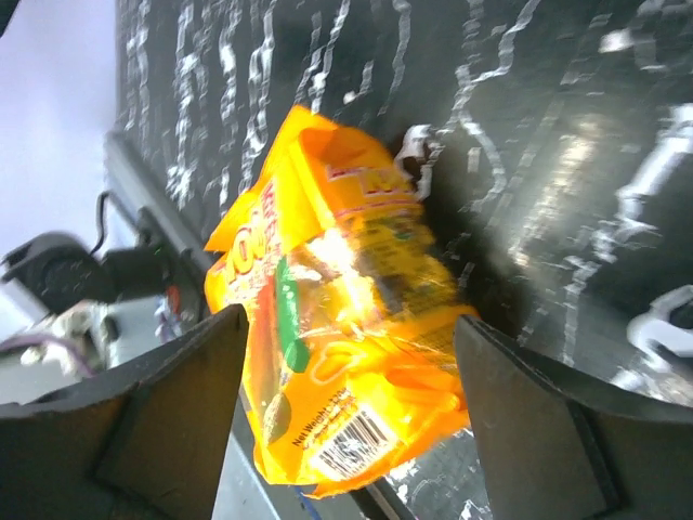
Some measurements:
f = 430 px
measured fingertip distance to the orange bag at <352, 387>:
2in.
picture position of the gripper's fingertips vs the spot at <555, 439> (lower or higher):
Higher.
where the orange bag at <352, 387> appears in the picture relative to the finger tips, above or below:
Below.
